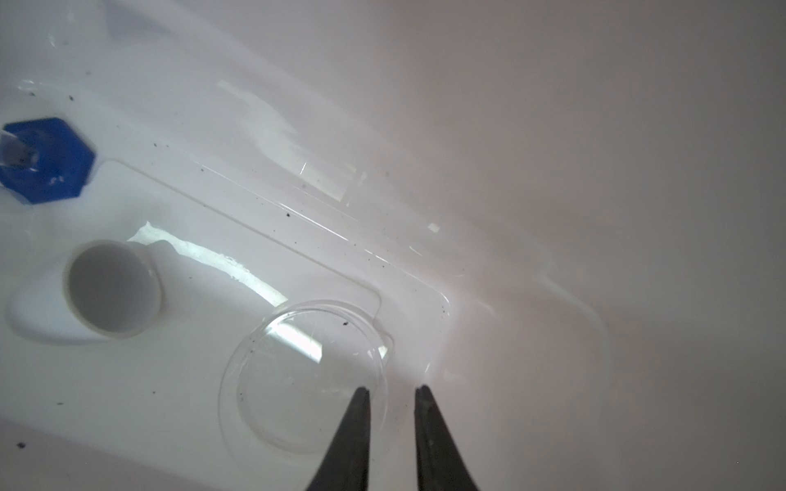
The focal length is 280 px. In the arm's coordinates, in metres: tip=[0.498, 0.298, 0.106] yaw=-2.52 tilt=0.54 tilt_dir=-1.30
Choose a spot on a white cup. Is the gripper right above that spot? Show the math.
White cup: at (91, 299)
Where the gripper would land: (361, 334)
Gap right in the image ~ -0.146 m
Gap up in the image ~ 0.026 m
Image right, in the arm's axes = (cos(yaw), sin(yaw)) = (cos(-2.52), sin(-2.52)) = (-0.813, -0.582)
Image up, in the arm's axes = (-sin(yaw), cos(yaw)) = (0.582, -0.813)
Move = gap right * image right + gap up * image up = -0.146 * (-0.813, -0.582) + 0.026 * (0.582, -0.813) = (0.134, 0.064) m
Target = tip + move = (0.498, 0.298) + (0.134, 0.064) = (0.632, 0.362) m
Distance to move = sqrt(0.134**2 + 0.064**2) = 0.148 m
Lined up (within 0.02 m)? 0.148 >= 0.02, so no
